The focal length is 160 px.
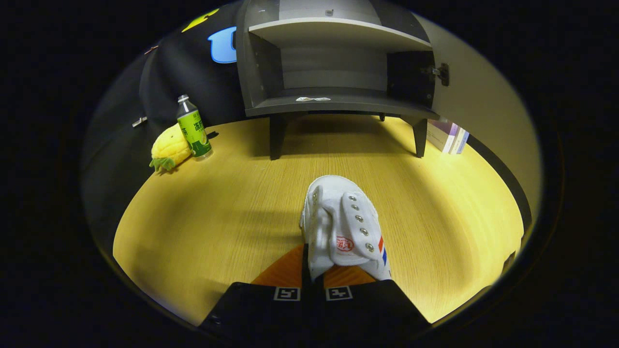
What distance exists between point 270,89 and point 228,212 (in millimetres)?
301

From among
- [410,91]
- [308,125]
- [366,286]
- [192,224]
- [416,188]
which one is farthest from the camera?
[308,125]

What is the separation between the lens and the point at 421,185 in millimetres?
237

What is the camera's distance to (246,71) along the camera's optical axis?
6.90 inches

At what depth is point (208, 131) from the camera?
0.520 metres

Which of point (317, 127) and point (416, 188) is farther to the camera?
point (317, 127)

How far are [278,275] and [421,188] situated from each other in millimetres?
264

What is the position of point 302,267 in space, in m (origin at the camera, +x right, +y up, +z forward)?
(-0.008, -0.073, 0.099)

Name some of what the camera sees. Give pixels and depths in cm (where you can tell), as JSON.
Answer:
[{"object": "white sneaker", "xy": [342, 227]}, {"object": "books", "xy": [449, 137]}, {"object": "open shoe cabinet", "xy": [338, 101], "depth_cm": 21.5}]

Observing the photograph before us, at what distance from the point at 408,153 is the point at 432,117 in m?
0.123

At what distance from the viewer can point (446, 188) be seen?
0.226 m

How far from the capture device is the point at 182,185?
0.889ft

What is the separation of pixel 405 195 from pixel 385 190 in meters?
0.037

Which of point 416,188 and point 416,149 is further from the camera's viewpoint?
point 416,149

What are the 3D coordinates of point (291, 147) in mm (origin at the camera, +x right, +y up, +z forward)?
(-50, 85, 349)

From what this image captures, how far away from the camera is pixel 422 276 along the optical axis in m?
0.121

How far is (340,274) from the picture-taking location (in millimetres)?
87

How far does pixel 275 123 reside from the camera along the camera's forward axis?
274 millimetres
